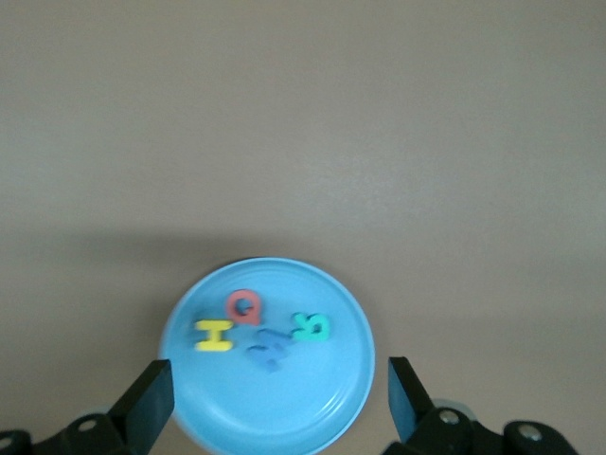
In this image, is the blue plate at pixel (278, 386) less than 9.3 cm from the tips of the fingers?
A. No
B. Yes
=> A
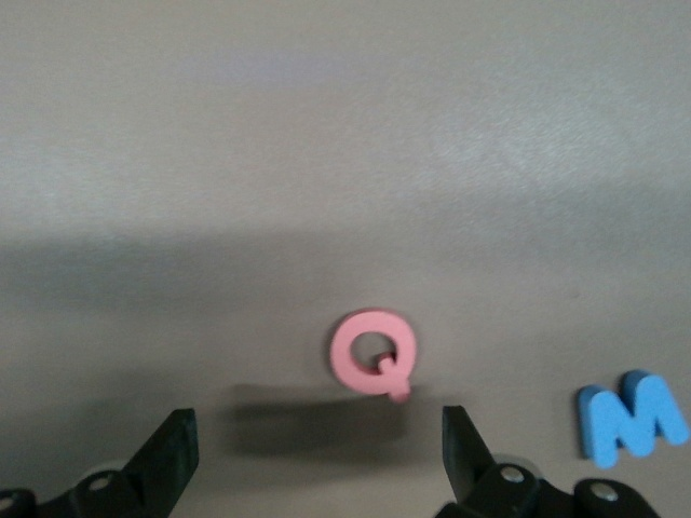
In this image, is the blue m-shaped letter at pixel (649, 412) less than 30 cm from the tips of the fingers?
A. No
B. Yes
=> B
